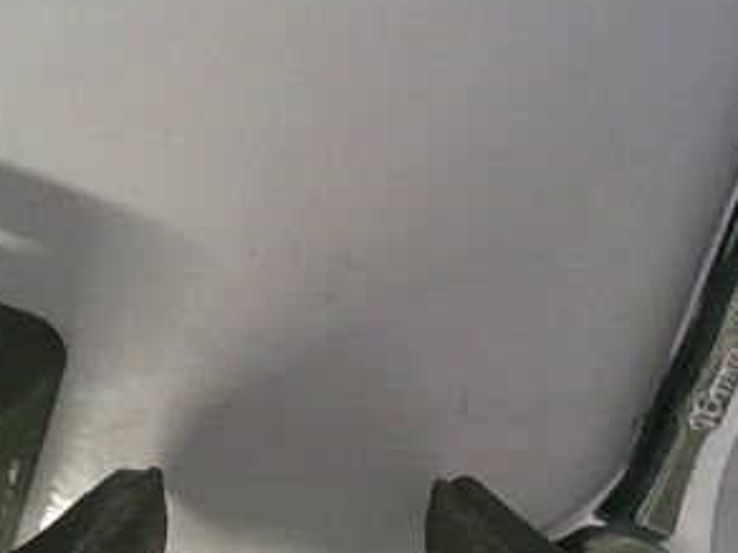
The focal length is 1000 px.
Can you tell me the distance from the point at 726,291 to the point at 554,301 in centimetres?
2.4

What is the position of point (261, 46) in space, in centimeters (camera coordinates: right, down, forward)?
(-1.5, -3.2, 14.4)

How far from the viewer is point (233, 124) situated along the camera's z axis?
145mm

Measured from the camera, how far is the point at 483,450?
151mm

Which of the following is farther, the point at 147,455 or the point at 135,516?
the point at 147,455

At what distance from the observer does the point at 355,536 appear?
0.153m

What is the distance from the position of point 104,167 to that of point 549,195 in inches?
2.55

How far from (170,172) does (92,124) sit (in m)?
0.013

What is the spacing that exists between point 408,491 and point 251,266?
4.2 cm

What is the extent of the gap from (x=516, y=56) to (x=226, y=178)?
0.044m

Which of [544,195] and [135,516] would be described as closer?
[135,516]

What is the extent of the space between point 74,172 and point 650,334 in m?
0.088

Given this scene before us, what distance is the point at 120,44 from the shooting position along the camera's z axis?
14.4 cm

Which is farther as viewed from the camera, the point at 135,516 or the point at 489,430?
the point at 489,430

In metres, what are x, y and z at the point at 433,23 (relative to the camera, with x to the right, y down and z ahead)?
(0.009, -0.035, 0.143)

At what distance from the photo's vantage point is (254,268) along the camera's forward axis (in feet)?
0.485

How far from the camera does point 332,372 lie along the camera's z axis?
0.150m

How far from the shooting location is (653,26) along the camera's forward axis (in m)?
0.142

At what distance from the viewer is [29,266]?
14.9cm

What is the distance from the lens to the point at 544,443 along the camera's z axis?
0.494 ft

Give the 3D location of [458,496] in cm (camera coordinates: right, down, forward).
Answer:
(1.2, 2.9, 12.9)
